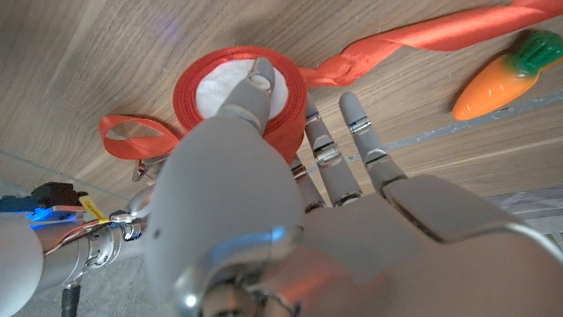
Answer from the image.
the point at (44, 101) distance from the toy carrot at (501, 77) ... 23.7 in.
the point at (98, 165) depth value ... 17.9 in.
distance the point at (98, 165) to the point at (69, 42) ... 12.3 in.
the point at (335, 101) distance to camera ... 10.4 in.
